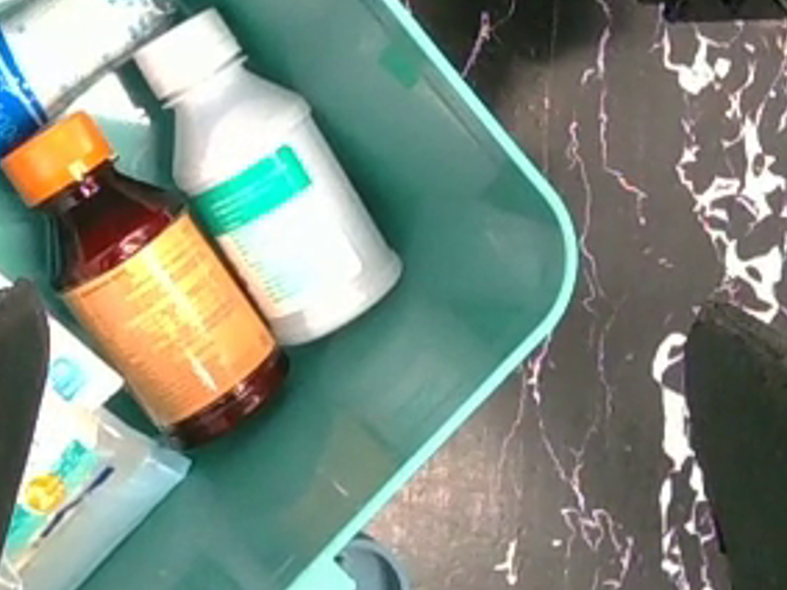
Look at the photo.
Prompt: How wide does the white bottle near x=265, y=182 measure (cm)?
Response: 4.2 centimeters

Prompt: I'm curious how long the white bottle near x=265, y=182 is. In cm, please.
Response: 9.9 centimeters

